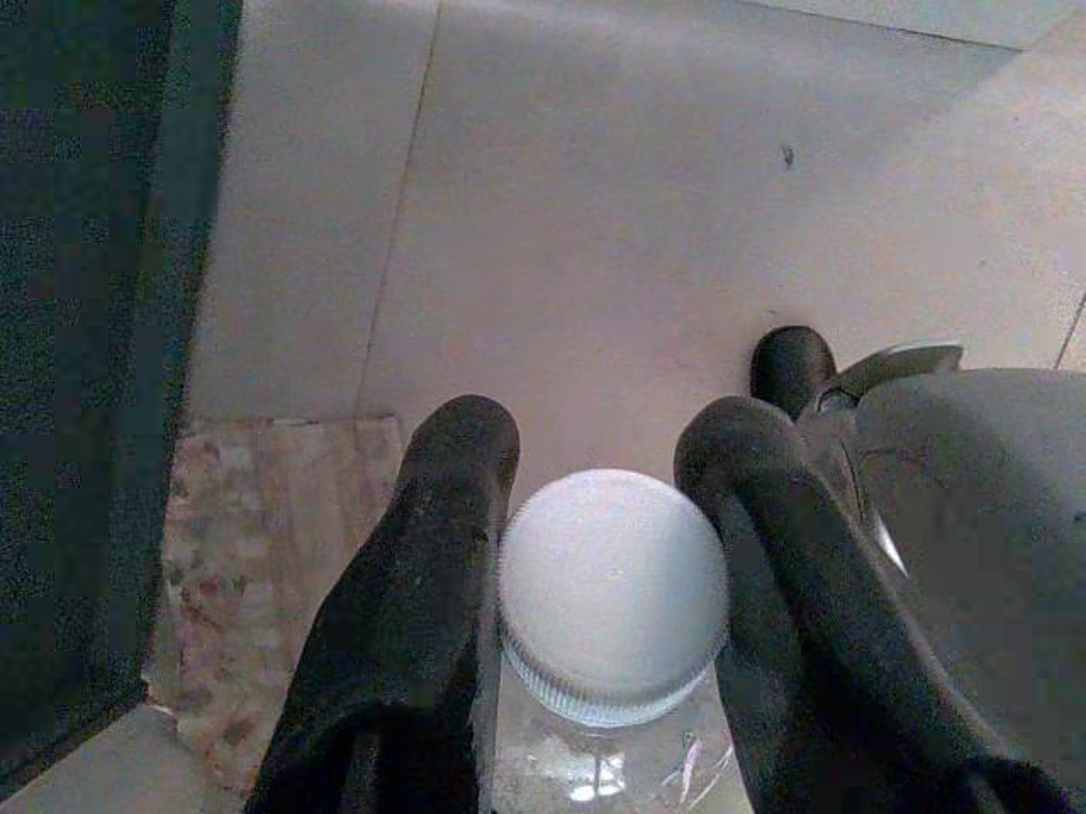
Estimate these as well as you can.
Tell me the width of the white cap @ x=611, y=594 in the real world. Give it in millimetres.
24 millimetres.
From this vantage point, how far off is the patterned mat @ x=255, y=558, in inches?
27 inches.
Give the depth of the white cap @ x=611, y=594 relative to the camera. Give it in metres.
0.08 metres.
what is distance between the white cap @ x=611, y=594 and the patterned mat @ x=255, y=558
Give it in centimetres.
69 centimetres.
